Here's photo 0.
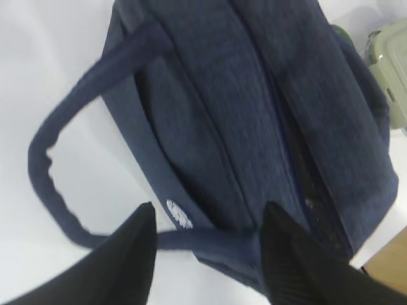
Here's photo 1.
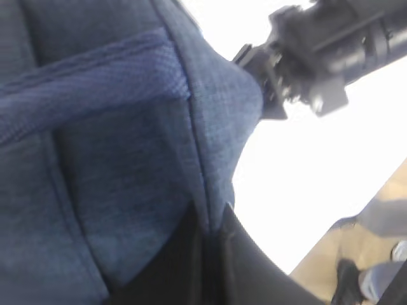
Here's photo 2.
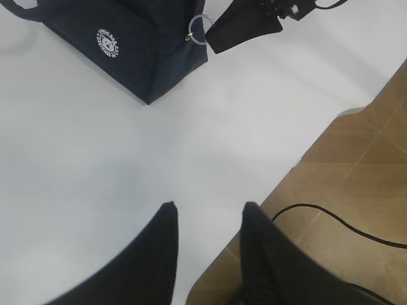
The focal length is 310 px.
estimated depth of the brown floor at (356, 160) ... 1.283 metres
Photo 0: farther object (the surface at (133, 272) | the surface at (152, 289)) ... the surface at (152, 289)
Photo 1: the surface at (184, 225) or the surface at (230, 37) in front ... the surface at (184, 225)
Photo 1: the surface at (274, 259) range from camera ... 0.368 metres
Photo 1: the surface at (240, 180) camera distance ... 0.333 metres
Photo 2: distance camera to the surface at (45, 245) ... 0.333 metres
